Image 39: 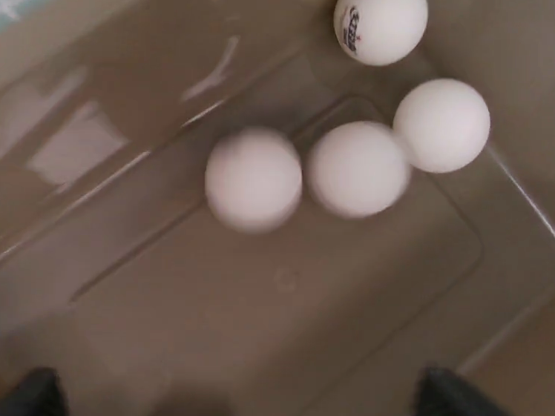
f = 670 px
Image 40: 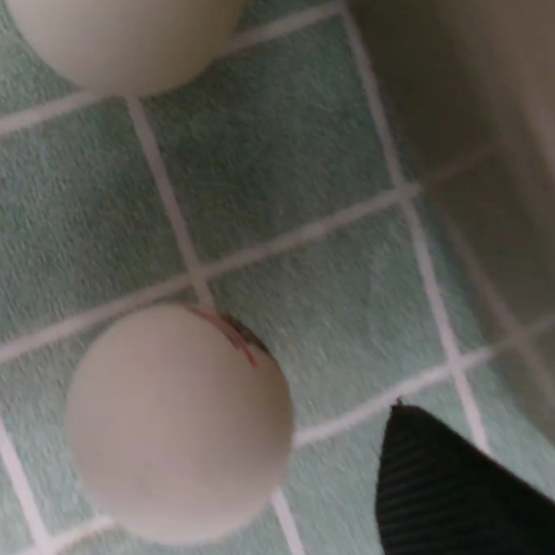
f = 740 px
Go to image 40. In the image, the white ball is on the left.
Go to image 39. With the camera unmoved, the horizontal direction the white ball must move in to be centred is left.
